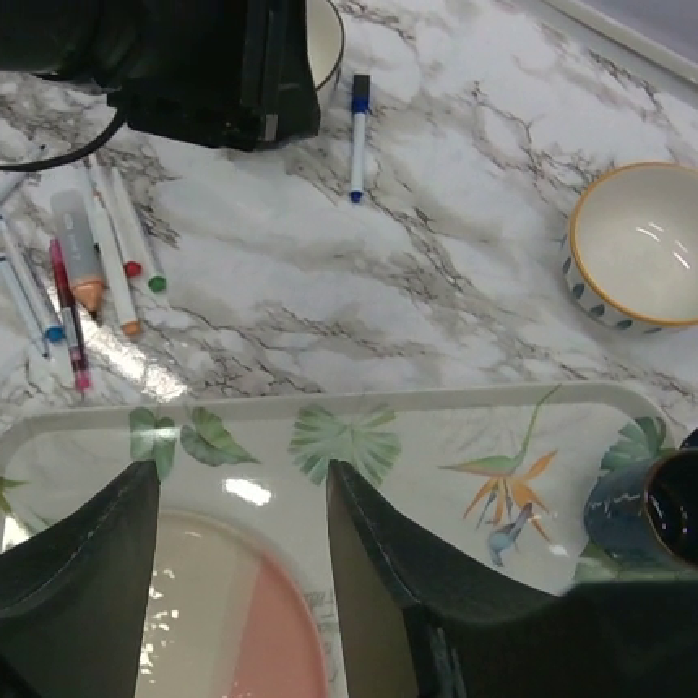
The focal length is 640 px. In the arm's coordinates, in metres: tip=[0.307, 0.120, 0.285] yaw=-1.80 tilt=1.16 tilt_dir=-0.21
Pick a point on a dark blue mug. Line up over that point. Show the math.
Dark blue mug: pixel (687, 510)
Spot straight below the gripper: (276, 542)
Offset right in the image ≈ 0.237 m
Offset up in the image ≈ 0.012 m
Image right, in the arm's axes = (cos(yaw), sin(yaw)) = (cos(-1.80), sin(-1.80)) = (-0.227, -0.974)
Image up, in the arm's axes = (-sin(yaw), cos(yaw)) = (0.974, -0.227)
Move = offset right · image right + offset up · image up = 0.237 · (-0.227, -0.974) + 0.012 · (0.974, -0.227) = (-0.042, -0.234) m
New position = tip + move = (0.307, 0.120) + (-0.042, -0.234) = (0.265, -0.114) m
Distance to move = √((-0.042)² + (-0.234)²) = 0.238 m
Lined up to begin with (within 0.02 m)? 0.238 ≥ 0.02, so no
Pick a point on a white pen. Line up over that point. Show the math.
White pen: pixel (362, 81)
Spot straight below the gripper: (276, 542)
Offset right in the image ≈ 0.070 m
Offset up in the image ≈ 0.337 m
Image right, in the arm's axes = (cos(yaw), sin(yaw)) = (cos(-1.80), sin(-1.80)) = (-0.227, -0.974)
Image up, in the arm's axes = (-sin(yaw), cos(yaw)) = (0.974, -0.227)
Move = offset right · image right + offset up · image up = 0.070 · (-0.227, -0.974) + 0.337 · (0.974, -0.227) = (0.312, -0.145) m
New position = tip + move = (0.307, 0.120) + (0.312, -0.145) = (0.619, -0.025) m
Distance to move = √(0.312² + (-0.145)²) = 0.344 m
Lined up to begin with (within 0.02 m)? 0.344 ≥ 0.02, so no
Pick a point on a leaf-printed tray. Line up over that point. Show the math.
Leaf-printed tray: pixel (495, 466)
Spot straight below the gripper: (276, 542)
Offset right in the image ≈ 0.141 m
Offset up in the image ≈ 0.045 m
Image right, in the arm's axes = (cos(yaw), sin(yaw)) = (cos(-1.80), sin(-1.80)) = (-0.227, -0.974)
Image up, in the arm's axes = (-sin(yaw), cos(yaw)) = (0.974, -0.227)
Move = offset right · image right + offset up · image up = 0.141 · (-0.227, -0.974) + 0.045 · (0.974, -0.227) = (0.012, -0.148) m
New position = tip + move = (0.307, 0.120) + (0.012, -0.148) = (0.319, -0.028) m
Distance to move = √(0.012² + (-0.148)²) = 0.148 m
Lined up to begin with (within 0.02 m)? 0.148 ≥ 0.02, so no
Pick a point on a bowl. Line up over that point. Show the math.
Bowl: pixel (661, 242)
Spot straight below the gripper: (276, 542)
Offset right in the image ≈ 0.262 m
Offset up in the image ≈ 0.192 m
Image right, in the arm's axes = (cos(yaw), sin(yaw)) = (cos(-1.80), sin(-1.80)) = (-0.227, -0.974)
Image up, in the arm's axes = (-sin(yaw), cos(yaw)) = (0.974, -0.227)
Move = offset right · image right + offset up · image up = 0.262 · (-0.227, -0.974) + 0.192 · (0.974, -0.227) = (0.128, -0.299) m
New position = tip + move = (0.307, 0.120) + (0.128, -0.299) = (0.435, -0.179) m
Distance to move = √(0.128² + (-0.299)²) = 0.325 m
Lined up to begin with (within 0.02 m)? 0.325 ≥ 0.02, so no
